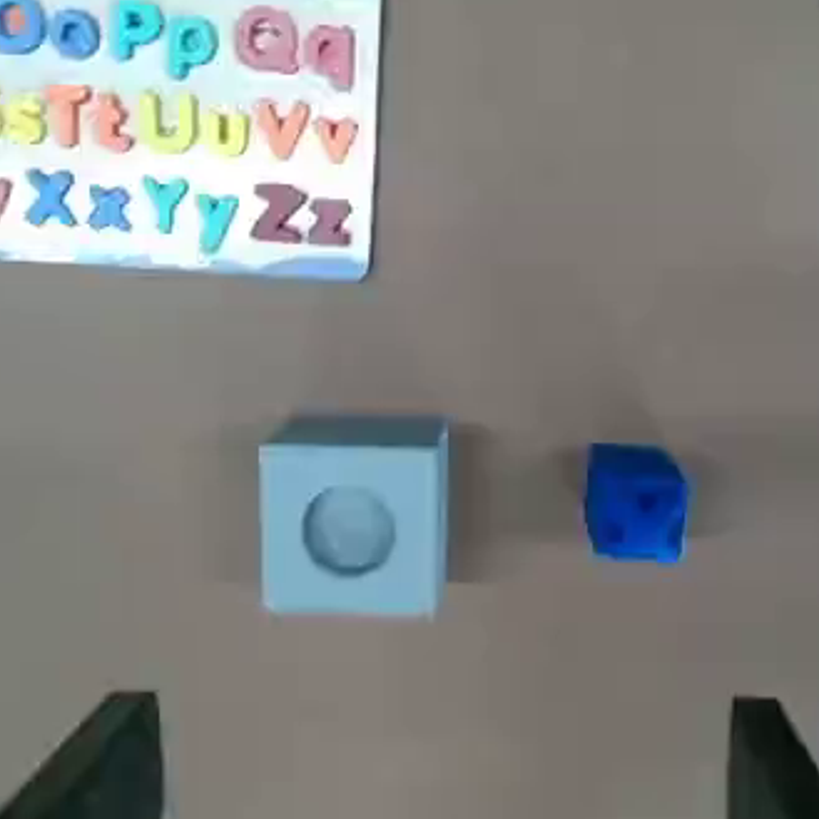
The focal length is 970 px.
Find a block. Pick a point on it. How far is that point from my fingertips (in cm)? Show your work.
Where the fingertips would meet: at (451, 710), depth ~ 15.6 cm
Block: at (352, 484), depth ~ 49.1 cm
Forward = object depth - fingertip depth = 49.1 - 15.6 = 33.5 cm
Right of the fingertips ~ -6.8 cm
Down from the fingertips ~ -0.7 cm
Straight-line distance = sqrt(forward**2 + right**2 + down**2) = sqrt(33.5**2 + (-6.8)**2 + (-0.7)**2) = 34.2 cm
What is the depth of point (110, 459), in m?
0.572
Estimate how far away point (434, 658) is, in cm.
59.3
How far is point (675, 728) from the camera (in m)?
0.599
